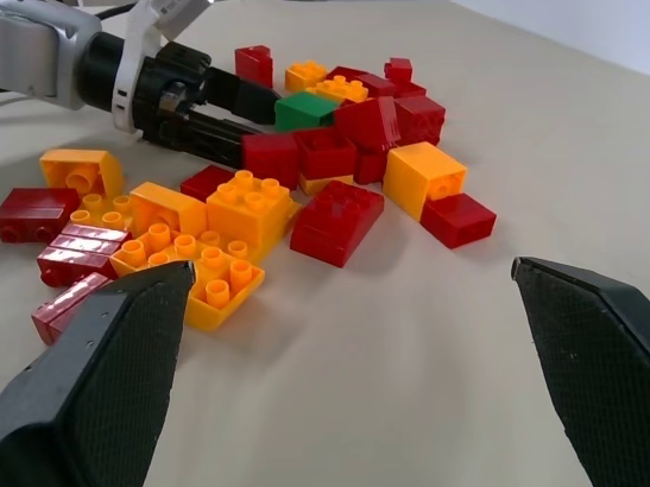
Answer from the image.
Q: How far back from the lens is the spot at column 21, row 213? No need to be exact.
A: 23 cm
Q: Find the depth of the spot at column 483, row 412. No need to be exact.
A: 17 cm
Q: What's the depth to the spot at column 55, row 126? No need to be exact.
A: 33 cm
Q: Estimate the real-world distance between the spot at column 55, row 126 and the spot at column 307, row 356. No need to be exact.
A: 26 cm
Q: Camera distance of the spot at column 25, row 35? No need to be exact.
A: 27 cm
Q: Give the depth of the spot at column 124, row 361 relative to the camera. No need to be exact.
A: 7 cm
